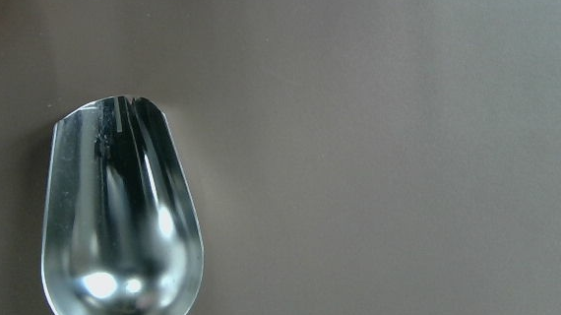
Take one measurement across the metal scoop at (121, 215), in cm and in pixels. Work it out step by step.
Actual size: about 9.1 cm
Edge pixels: (45, 215), (195, 215)
Apparent size = 195 - 45 = 150 px
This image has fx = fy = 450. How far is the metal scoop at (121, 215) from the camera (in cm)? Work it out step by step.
Distance from the camera = focal length * actual size / apparent size = 450 * 9.1 / 150 = 27.3 cm
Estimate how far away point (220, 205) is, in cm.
30.6
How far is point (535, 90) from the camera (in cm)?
29.8
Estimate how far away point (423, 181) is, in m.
0.303
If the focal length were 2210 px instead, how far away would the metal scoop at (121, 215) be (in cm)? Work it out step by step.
Distance from the camera = focal length * actual size / apparent size = 2210 * 9.1 / 150 = 134.1 cm
